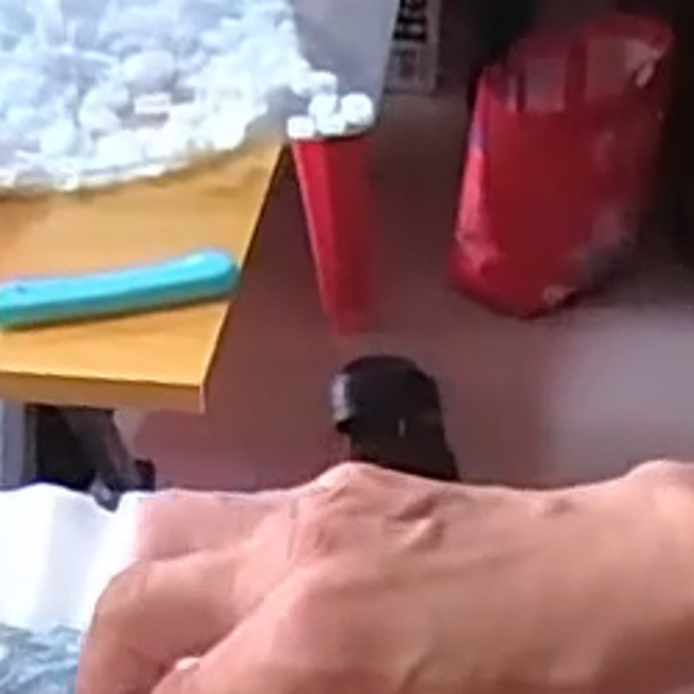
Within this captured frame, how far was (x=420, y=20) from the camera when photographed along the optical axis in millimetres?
1567

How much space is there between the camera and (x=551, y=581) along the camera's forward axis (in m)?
0.360

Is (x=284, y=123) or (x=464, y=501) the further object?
(x=284, y=123)

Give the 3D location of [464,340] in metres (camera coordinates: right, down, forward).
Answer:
(0.112, -0.006, 1.498)

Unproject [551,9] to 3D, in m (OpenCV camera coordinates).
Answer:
(0.189, -0.313, 1.489)

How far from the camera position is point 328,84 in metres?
0.753

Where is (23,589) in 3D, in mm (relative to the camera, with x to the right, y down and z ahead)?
(-100, 75, 473)

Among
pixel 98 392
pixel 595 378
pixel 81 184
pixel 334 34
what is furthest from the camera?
pixel 595 378

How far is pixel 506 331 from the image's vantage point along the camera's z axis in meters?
1.511

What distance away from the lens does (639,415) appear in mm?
1488

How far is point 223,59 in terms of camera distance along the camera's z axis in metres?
0.806

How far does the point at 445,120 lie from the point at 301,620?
128.9 cm

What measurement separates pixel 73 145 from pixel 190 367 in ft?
0.566

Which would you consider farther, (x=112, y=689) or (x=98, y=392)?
(x=98, y=392)

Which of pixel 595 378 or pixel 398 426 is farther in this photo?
pixel 595 378

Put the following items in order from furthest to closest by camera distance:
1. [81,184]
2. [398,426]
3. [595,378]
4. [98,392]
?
[595,378] > [398,426] > [81,184] > [98,392]

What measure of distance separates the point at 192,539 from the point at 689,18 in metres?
1.196

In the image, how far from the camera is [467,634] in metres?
0.349

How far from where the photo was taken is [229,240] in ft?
2.353

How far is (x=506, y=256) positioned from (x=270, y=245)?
0.223 m

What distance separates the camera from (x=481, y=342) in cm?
150.7

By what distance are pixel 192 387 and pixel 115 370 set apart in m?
0.033

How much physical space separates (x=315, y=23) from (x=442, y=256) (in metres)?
0.725
